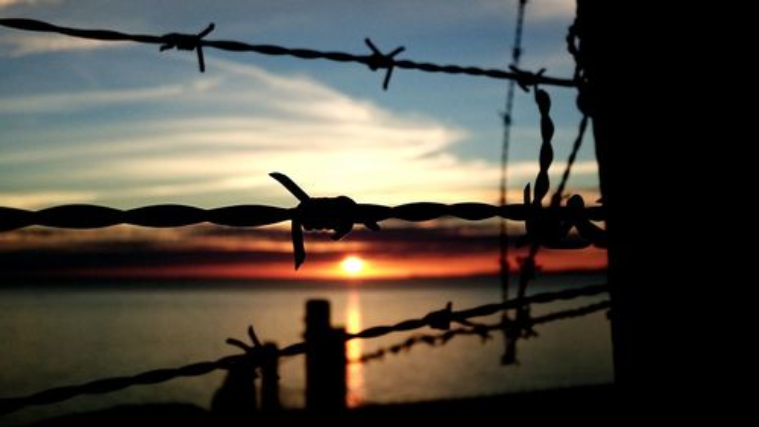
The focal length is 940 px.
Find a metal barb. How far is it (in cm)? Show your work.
Pixel: (383, 61)
Endpoints: (368, 38), (389, 84)
Size in pixels = √((389 − 368)² + (84 − 38)²) = 51 px
Real size ≈ 3.0 cm
Depth = focal length × real size / size in pixels = 940 × 3.0 / 51 = 55.3 cm
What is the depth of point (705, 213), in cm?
41.7
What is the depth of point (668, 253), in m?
0.42
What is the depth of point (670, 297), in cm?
41.8
